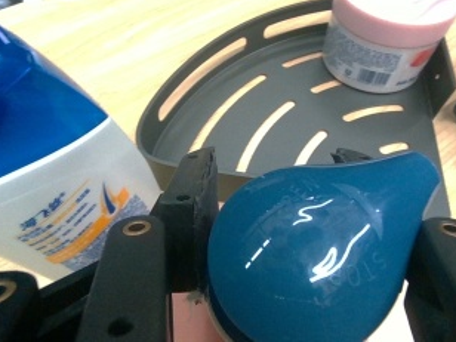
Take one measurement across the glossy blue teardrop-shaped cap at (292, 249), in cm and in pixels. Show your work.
Real span ≈ 4.8 cm
Edge pixels: (210, 252), (412, 245)
Span in pixels = √((412 - 210)² + (252 - 245)²) = 202 px
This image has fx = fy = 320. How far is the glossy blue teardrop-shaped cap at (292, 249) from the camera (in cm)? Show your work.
Distance from the camera = focal length · real span / span in pixels = 320 · 4.8 / 202 = 7.6 cm
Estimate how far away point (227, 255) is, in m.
0.075
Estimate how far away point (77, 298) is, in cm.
6.8
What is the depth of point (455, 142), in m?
0.261
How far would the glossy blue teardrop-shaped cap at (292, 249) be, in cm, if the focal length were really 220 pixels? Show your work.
Distance from the camera = focal length · real span / span in pixels = 220 · 4.8 / 202 = 5.2 cm
